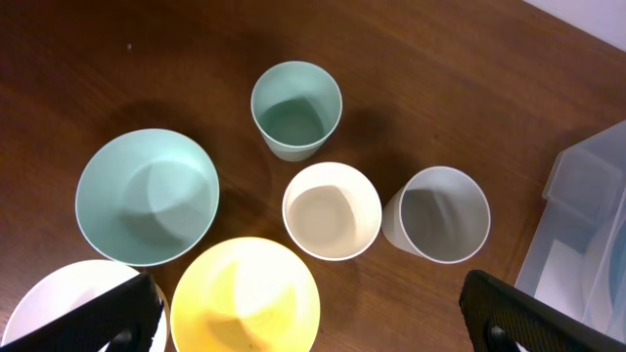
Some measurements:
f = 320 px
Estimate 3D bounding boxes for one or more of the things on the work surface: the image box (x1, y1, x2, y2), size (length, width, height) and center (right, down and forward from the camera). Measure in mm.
1. light green cup: [75, 129, 219, 266], [119, 110, 41], [-151, 19, 300] mm
2. light green cup: [251, 62, 342, 161], [81, 74, 85], [-14, -51, 307] mm

